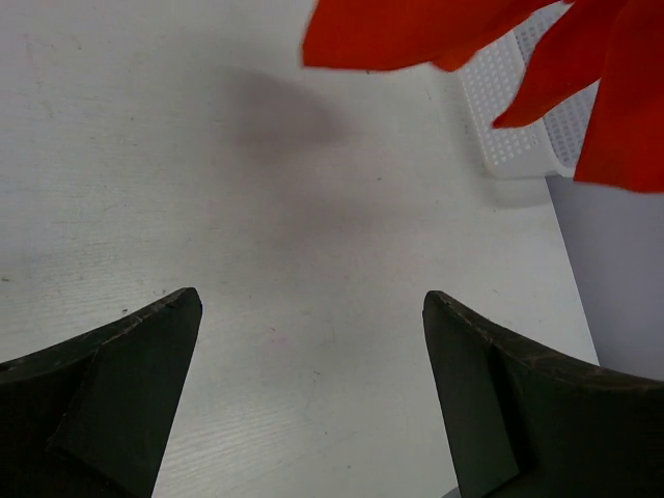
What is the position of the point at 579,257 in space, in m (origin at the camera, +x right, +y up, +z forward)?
(0.455, -0.009, 0.719)

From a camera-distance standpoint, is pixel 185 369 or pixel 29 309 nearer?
pixel 185 369

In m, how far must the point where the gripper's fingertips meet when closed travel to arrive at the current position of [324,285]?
0.23

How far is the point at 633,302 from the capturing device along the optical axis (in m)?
0.67

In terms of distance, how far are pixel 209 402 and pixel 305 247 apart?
156mm

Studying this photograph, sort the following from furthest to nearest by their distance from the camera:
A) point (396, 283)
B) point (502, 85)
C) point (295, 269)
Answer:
1. point (502, 85)
2. point (396, 283)
3. point (295, 269)

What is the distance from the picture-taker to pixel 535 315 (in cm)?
58.6

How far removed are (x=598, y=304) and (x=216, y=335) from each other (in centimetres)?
68.4

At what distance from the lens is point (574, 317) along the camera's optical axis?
2.140 ft

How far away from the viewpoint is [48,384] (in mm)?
71

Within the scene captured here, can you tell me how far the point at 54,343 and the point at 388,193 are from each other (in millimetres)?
345

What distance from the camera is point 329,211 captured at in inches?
16.07

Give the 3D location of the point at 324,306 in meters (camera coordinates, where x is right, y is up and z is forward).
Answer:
(0.000, -0.050, 0.378)

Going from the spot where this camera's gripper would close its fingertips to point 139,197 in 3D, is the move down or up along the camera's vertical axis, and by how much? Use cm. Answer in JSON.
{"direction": "up", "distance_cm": 5.8}

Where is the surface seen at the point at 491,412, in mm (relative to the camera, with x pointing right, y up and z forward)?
(37, -35, 89)

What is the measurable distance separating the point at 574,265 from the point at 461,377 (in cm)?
74.4

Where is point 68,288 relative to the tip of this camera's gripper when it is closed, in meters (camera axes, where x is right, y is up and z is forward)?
(-0.162, -0.007, 0.116)

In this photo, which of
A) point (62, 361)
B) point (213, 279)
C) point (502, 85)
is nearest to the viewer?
point (62, 361)

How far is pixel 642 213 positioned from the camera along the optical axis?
647 millimetres

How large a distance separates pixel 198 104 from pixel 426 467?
1.336ft

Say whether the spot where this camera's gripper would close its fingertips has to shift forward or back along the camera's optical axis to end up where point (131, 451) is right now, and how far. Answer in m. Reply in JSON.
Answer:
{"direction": "back", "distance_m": 0.049}

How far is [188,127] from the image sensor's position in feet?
1.12

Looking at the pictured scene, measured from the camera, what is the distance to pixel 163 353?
120mm

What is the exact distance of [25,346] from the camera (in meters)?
0.25

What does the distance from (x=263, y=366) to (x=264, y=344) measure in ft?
0.06

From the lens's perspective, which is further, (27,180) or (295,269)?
(295,269)

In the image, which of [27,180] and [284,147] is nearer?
[27,180]
